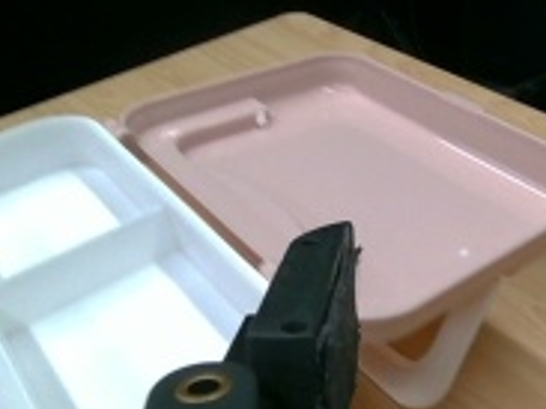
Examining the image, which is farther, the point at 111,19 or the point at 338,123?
the point at 111,19

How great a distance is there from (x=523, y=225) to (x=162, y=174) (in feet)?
0.57

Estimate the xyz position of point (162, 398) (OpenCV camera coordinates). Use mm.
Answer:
(-11, 19, 68)

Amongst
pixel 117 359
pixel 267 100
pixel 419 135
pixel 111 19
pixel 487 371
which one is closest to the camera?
pixel 117 359

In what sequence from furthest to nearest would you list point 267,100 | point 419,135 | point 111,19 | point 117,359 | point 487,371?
point 111,19 > point 267,100 > point 419,135 > point 487,371 > point 117,359

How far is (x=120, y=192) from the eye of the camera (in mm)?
334

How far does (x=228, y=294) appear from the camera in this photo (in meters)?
0.26

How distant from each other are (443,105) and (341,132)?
6.3cm

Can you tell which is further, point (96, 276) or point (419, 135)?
point (419, 135)

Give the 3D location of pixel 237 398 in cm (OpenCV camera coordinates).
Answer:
(-0.3, 1.9, 6.6)

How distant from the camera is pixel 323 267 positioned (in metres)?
0.09

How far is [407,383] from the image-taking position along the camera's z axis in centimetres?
28.3

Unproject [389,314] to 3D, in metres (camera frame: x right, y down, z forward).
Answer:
(0.040, 0.038, 0.222)

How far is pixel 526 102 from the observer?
1.67 meters

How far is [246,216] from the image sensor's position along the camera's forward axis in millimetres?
304

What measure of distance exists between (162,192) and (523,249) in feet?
0.50

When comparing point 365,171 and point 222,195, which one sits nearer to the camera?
point 222,195

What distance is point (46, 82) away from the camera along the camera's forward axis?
1207 millimetres

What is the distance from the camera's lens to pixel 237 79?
400 millimetres

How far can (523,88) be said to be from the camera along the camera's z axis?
1.68 meters

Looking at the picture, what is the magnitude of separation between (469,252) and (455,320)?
0.103 feet

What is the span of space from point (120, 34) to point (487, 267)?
1.12 metres
